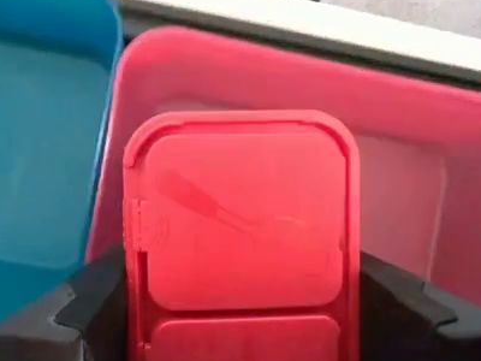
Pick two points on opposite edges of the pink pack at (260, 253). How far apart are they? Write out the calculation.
Physical size ≈ 4.6 cm
Opposite edges: (126, 253), (360, 253)
Size in the image = 360 - 126 = 234 px
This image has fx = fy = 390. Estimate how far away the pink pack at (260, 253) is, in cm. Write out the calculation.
Distance = focal length * physical size / size in the image = 390 * 4.6 / 234 = 7.7 cm
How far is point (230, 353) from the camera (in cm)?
7.6
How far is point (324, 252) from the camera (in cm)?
7.7
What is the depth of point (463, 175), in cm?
20.6
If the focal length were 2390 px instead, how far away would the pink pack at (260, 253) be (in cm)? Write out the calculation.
Distance = focal length * physical size / size in the image = 2390 * 4.6 / 234 = 47.0 cm
